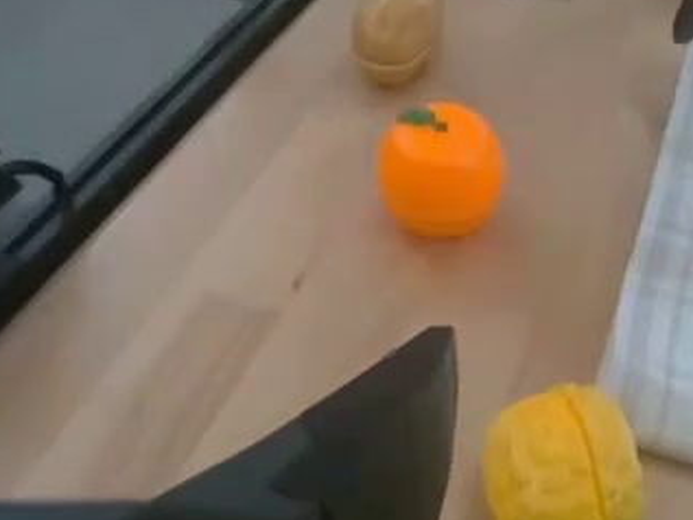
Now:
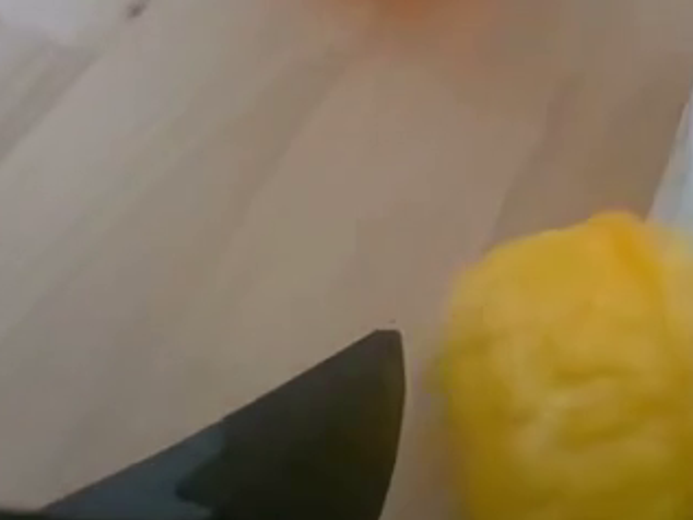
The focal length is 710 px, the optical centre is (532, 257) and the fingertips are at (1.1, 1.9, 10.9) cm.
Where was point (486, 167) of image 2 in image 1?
[500, 355]
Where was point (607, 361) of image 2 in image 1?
[561, 454]
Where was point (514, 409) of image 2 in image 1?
[520, 480]
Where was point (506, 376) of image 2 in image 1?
[515, 465]
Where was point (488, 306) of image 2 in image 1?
[505, 434]
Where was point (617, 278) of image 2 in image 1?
[563, 416]
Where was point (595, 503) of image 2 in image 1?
out of view
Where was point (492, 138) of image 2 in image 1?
[502, 338]
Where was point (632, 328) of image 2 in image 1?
[572, 438]
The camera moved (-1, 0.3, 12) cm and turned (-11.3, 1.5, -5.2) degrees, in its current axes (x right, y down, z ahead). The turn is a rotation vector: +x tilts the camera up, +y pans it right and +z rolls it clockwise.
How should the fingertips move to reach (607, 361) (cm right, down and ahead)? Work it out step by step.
Match in image 1: (561, 454)
Lens distortion: small
Corrected for the turn = (561, 454) rotated by (11.3, -1.5, 5.2) degrees = (531, 310)
Disparity in x = 531 - 607 = -76 px
Pixels from centre = 531 - 532 = -1 px
Depth = (focal length * move right - pixels from centre * move ahead) / disparity = (710 * (-1) - (-1) * 12) / (-76) = (-710 - (-12)) / (-76) = -698 / (-76) = 9.2 cm
Right of the camera = (x - centre x) * depth / focal length = (607 - 532) * 9.2 / 710 = 1.0 cm
Down from the camera = (y - centre y) * depth / focal length = (361 - 257) * 9.2 / 710 = 1.3 cm
Offset = (right, down, depth) - fingertips = (1.0, 1.3, 9.2) - (1.1, 1.9, 10.9) = (-0.1, -0.6, -1.7) cm
Between the fingers? maybe
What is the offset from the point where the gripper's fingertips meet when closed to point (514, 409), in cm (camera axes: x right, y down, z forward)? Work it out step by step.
Match in image 1: (520, 480)
Lens distortion: small
Corrected for the turn = (520, 480) rotated by (11.3, -1.5, 5.2) degrees = (489, 331)
Disparity in y = 331 - 409 = -78 px
Pixels from centre = 331 - 257 = 74 px
Depth = (focal length * move down - pixels from centre * move ahead) / disparity = (710 * 0.3 - 74 * 12) / (-78) = (213 - 888) / (-78) = -675 / (-78) = 8.7 cm
Right of the camera = (x - centre x) * depth / focal length = (514 - 532) * 8.7 / 710 = -0.2 cm
Down from the camera = (y - centre y) * depth / focal length = (409 - 257) * 8.7 / 710 = 1.9 cm
Offset = (right, down, depth) - fingertips = (-0.2, 1.9, 8.7) - (1.1, 1.9, 10.9) = (-1.3, 0.0, -2.2) cm
Between the fingers? yes
